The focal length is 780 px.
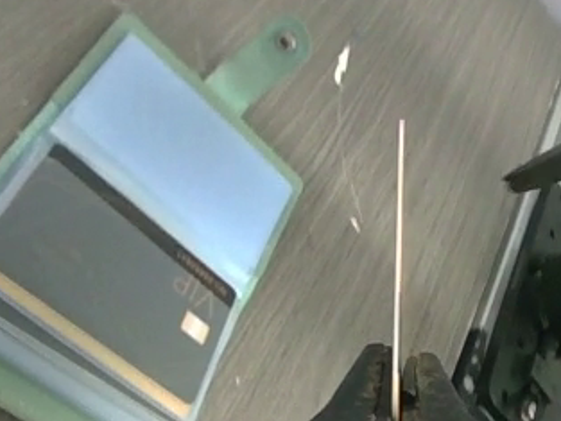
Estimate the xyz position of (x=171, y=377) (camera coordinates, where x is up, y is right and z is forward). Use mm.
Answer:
(-57, -36, 269)

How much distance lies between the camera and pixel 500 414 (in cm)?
40.7

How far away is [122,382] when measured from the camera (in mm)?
257

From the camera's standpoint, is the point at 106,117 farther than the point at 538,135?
No

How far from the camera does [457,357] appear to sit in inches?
16.06

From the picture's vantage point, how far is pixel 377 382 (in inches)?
4.68

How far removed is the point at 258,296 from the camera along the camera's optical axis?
33.0 centimetres

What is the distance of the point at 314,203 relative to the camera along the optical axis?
1.214 feet

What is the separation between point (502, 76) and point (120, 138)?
33.6cm

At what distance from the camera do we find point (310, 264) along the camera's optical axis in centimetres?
35.6

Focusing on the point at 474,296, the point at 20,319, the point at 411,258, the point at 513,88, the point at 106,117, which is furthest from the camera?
the point at 513,88

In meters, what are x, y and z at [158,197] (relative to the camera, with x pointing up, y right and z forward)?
(0.004, -0.044, 0.299)

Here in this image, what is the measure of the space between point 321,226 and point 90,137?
122mm

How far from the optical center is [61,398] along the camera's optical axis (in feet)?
0.81

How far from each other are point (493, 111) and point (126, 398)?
1.144ft

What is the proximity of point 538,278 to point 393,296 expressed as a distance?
4.93 inches

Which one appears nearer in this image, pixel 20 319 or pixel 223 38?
pixel 20 319
